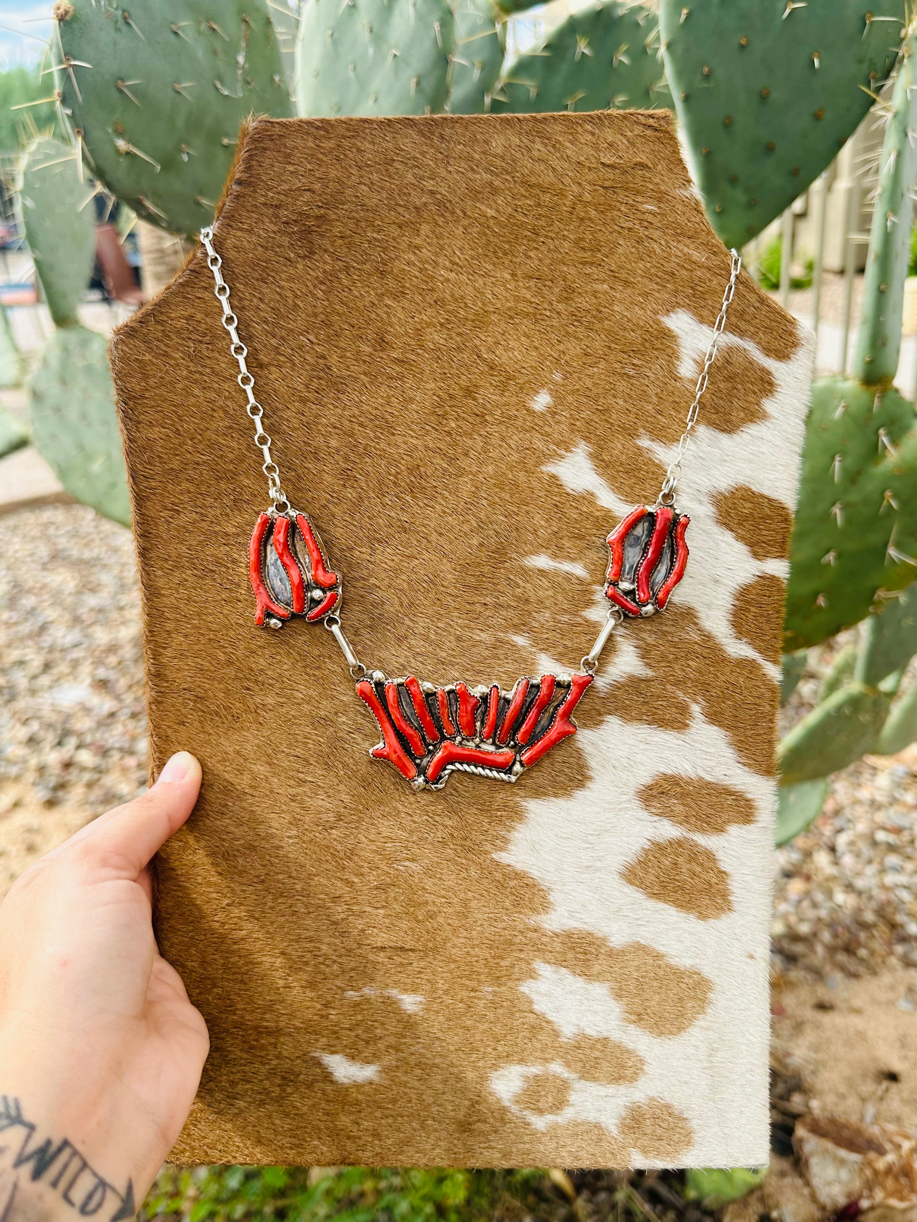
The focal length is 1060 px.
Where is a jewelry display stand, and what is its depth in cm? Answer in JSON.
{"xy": [465, 566], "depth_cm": 38.3}
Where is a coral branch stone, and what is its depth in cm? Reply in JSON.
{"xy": [646, 559], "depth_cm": 38.2}
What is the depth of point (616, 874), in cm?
39.2
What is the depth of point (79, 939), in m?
0.363
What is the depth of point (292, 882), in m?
0.385
